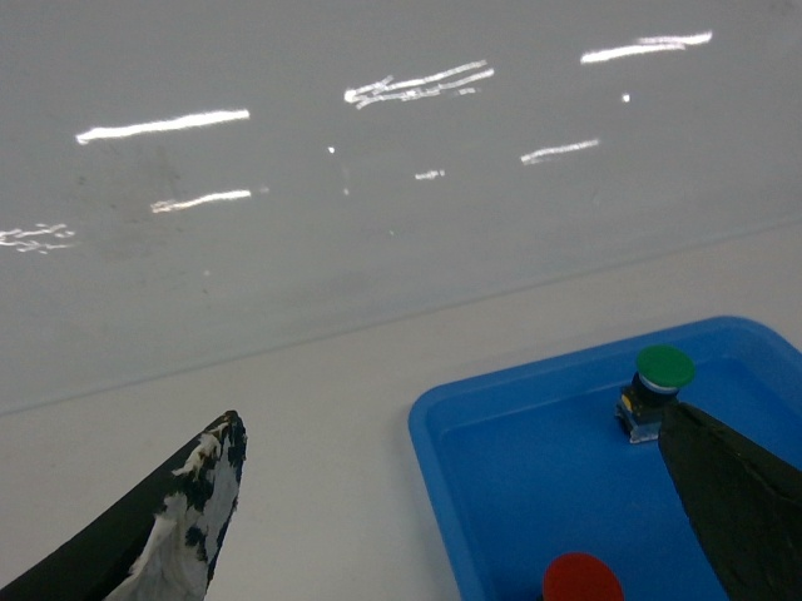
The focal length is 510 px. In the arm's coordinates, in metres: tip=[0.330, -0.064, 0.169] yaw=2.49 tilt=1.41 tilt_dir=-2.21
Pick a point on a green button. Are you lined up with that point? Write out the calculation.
Green button: pixel (664, 363)
Where the gripper would land, going straight down: below the picture
Gap right in the picture ≈ 0.157 m
Gap up in the picture ≈ 0.185 m
Picture right, in the arm's axes = (cos(yaw), sin(yaw)) = (cos(2.49), sin(2.49)) = (-0.795, 0.606)
Picture up, in the arm's axes = (-sin(yaw), cos(yaw)) = (-0.606, -0.795)
Move = gap right * picture right + gap up * picture up = 0.157 * (-0.795, 0.606) + 0.185 * (-0.606, -0.795) = (-0.237, -0.052) m
Goal = tip + move = (0.330, -0.064) + (-0.237, -0.052) = (0.093, -0.116) m
Distance to move = sqrt((-0.237)^2 + (-0.052)^2) = 0.243 m
Lined up (within 0.02 m)? 0.243 >= 0.02, so no
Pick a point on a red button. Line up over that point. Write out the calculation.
Red button: pixel (578, 576)
Where the gripper would land, going straight down: below the picture
Gap right in the picture ≈ 0.062 m
Gap up in the picture ≈ 0.047 m
Picture right, in the arm's axes = (cos(yaw), sin(yaw)) = (cos(2.49), sin(2.49)) = (-0.795, 0.606)
Picture up, in the arm's axes = (-sin(yaw), cos(yaw)) = (-0.606, -0.795)
Move = gap right * picture right + gap up * picture up = 0.062 * (-0.795, 0.606) + 0.047 * (-0.606, -0.795) = (-0.078, 0.000) m
Goal = tip + move = (0.330, -0.064) + (-0.078, 0.000) = (0.252, -0.064) m
Distance to move = sqrt((-0.078)^2 + 0.000^2) = 0.078 m
Lined up already (within 0.02 m)? 0.078 >= 0.02, so no
